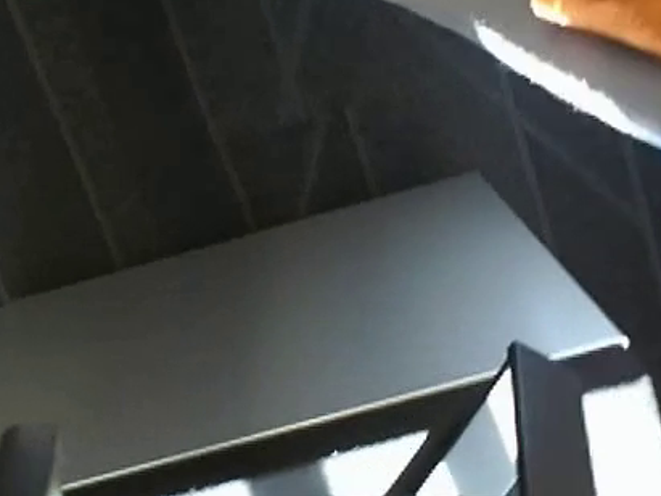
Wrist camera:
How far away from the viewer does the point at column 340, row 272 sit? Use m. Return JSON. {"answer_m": 1.091}
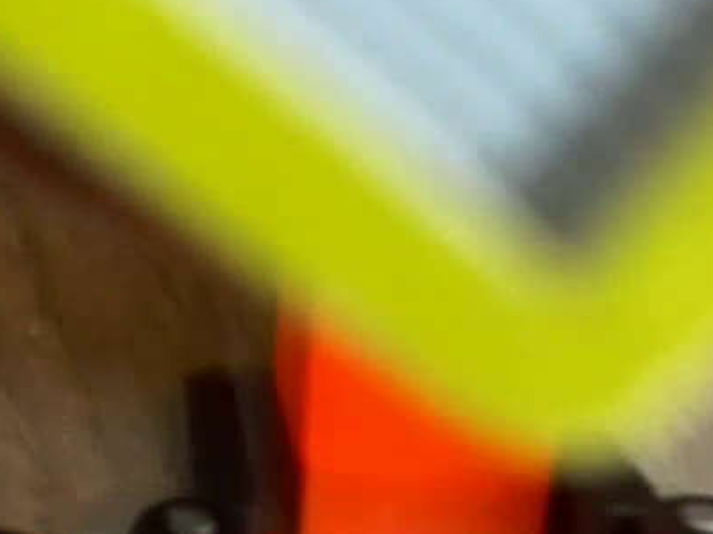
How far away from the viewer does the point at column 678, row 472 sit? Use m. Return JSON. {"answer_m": 0.190}
